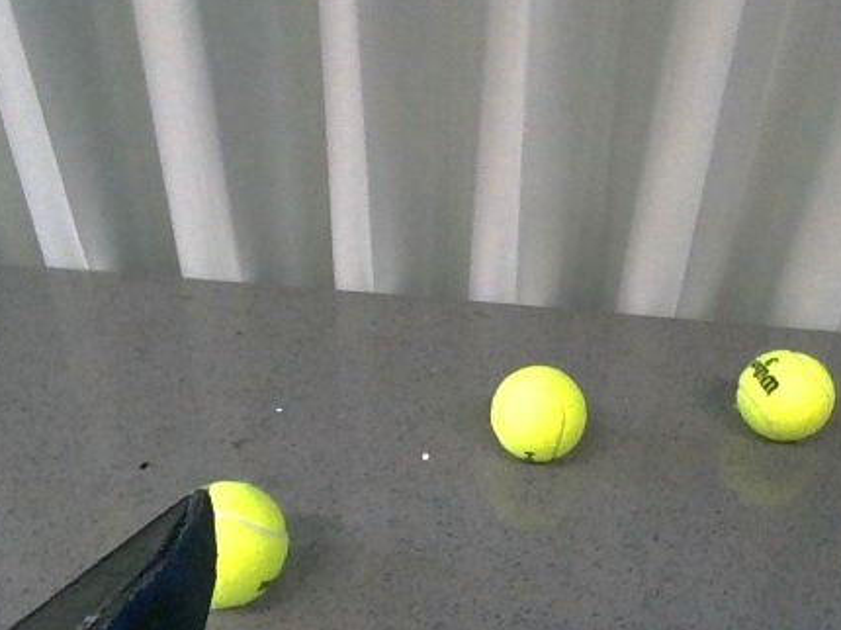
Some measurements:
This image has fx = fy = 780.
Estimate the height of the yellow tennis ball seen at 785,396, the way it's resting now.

5.9 centimeters

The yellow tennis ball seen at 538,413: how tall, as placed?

5.6 centimeters

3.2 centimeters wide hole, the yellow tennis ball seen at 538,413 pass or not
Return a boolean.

false

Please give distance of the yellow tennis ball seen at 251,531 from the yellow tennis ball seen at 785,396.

38.4 centimeters

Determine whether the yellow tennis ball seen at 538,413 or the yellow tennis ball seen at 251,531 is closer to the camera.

the yellow tennis ball seen at 251,531

